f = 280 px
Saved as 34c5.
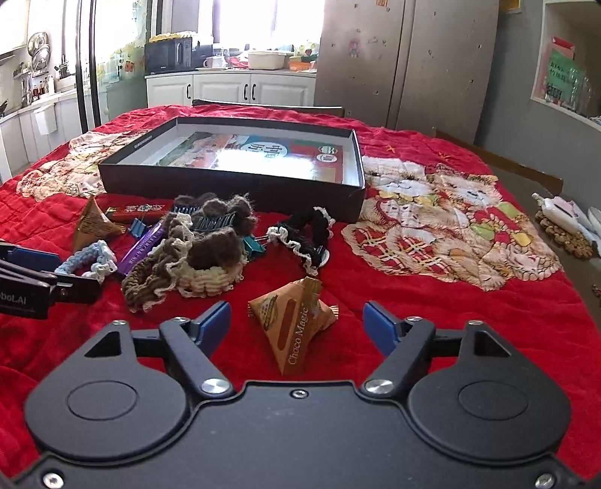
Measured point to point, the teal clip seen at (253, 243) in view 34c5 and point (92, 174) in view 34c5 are 30 cm apart.
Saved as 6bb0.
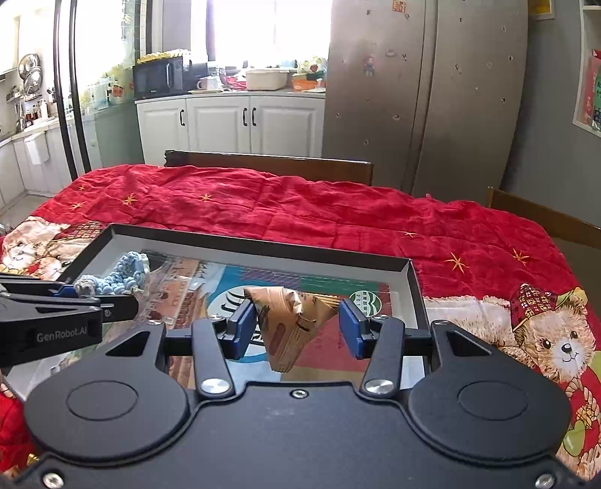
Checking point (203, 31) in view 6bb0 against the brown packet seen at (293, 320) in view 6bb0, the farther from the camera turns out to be point (203, 31) in view 6bb0.
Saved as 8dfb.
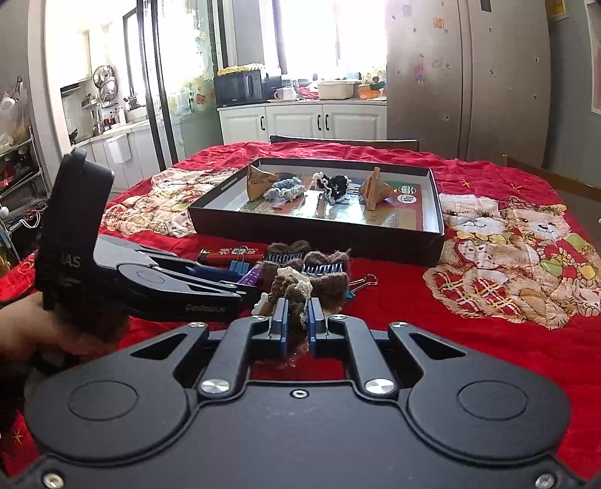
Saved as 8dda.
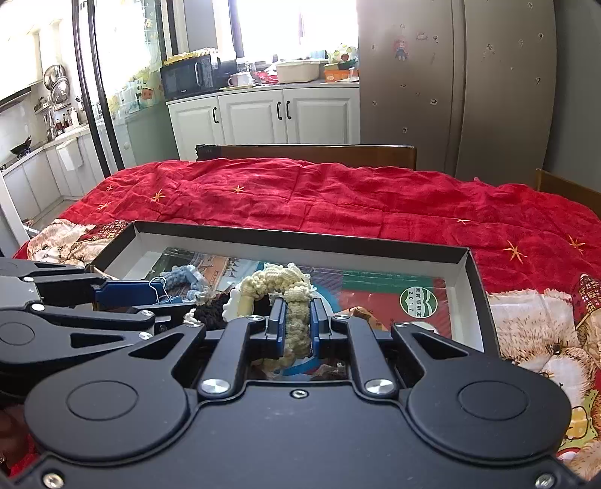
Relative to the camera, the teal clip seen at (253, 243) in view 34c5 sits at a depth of 24 cm.
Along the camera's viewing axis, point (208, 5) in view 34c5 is 164 cm out.
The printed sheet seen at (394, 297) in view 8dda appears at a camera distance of 20 cm.
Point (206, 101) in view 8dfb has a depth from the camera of 207 cm.
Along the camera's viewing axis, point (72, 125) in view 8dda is 237 cm out.
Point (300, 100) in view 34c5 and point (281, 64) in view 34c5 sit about 35 cm from each other.
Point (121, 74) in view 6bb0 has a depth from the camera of 148 cm.
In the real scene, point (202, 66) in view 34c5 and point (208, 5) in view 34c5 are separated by 65 cm, point to point.
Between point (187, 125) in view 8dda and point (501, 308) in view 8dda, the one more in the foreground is point (501, 308) in view 8dda.
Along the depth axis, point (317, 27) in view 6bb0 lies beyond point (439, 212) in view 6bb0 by 116 cm.
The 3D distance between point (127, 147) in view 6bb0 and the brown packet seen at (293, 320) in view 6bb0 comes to 225 cm.
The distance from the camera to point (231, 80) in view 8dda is 162 cm.
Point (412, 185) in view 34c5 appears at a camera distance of 37 cm.
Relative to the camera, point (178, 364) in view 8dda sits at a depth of 6 cm.
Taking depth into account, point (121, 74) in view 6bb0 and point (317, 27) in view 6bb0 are 145 cm apart.
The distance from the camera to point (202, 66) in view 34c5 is 173 cm.
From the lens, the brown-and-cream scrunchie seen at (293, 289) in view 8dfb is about 15 cm away.
